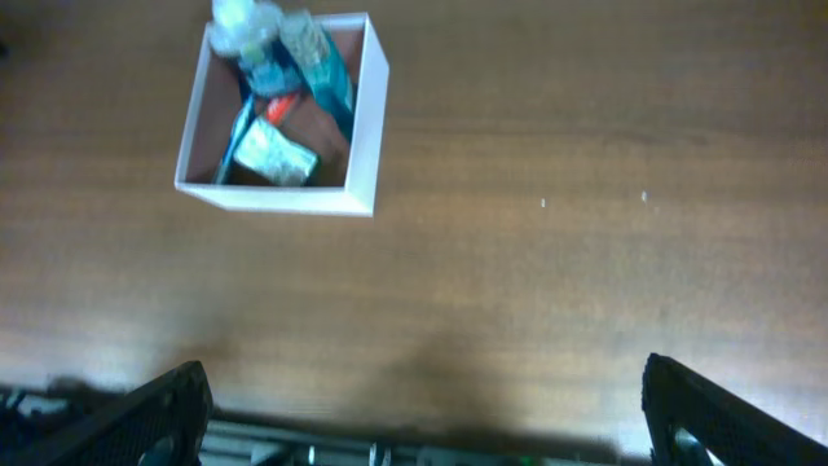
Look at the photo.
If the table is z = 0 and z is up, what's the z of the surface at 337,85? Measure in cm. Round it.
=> 11 centimeters.
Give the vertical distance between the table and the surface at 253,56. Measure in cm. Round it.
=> 10 centimeters.
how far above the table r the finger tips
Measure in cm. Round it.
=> 36 centimeters.
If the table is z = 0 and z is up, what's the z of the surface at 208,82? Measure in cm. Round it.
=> 8 centimeters.
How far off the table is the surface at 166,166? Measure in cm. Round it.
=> 0 centimeters.
